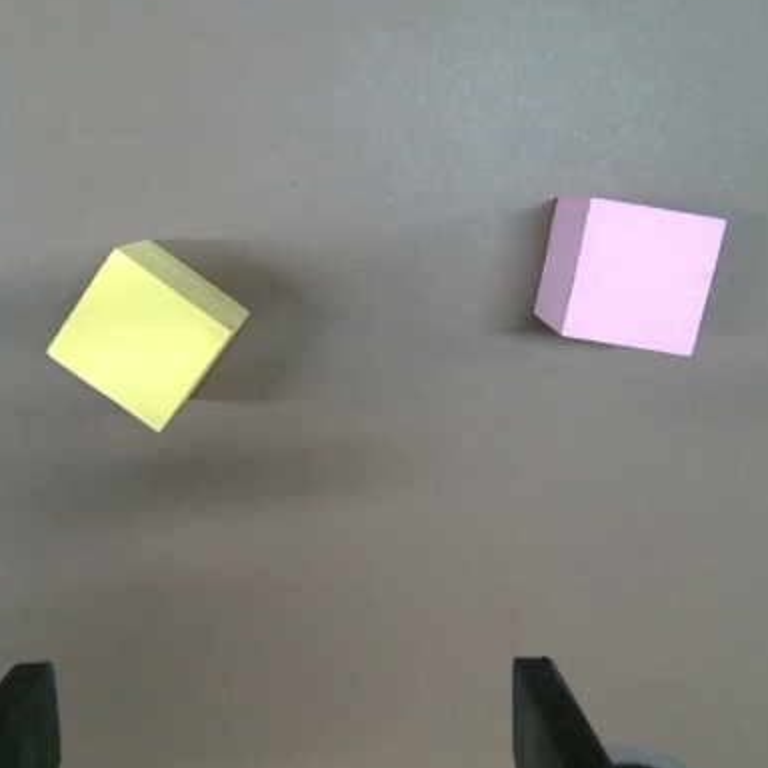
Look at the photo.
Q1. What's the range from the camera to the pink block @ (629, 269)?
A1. Roughly 33 cm

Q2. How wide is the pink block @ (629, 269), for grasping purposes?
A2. Roughly 7 cm

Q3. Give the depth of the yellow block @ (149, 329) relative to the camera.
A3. Roughly 35 cm

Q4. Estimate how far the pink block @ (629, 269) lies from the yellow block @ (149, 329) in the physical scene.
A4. Roughly 21 cm

